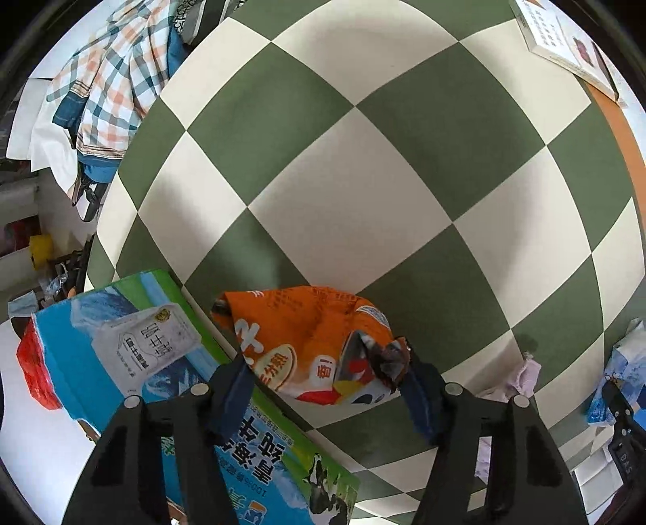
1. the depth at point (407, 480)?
16.8 cm
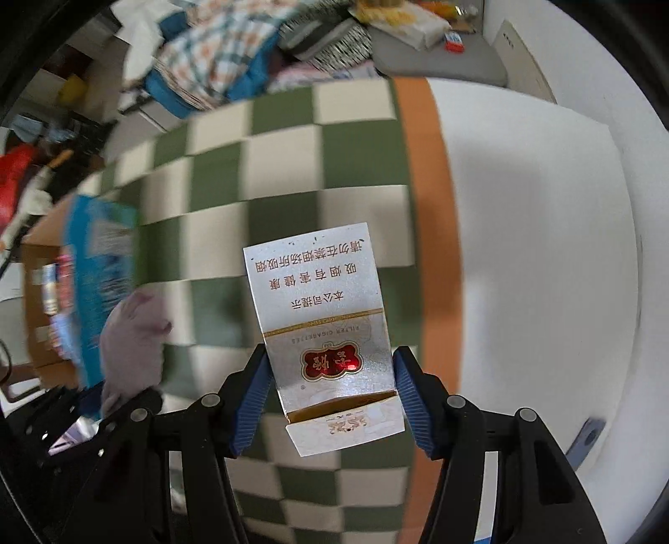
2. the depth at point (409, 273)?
23.6 cm
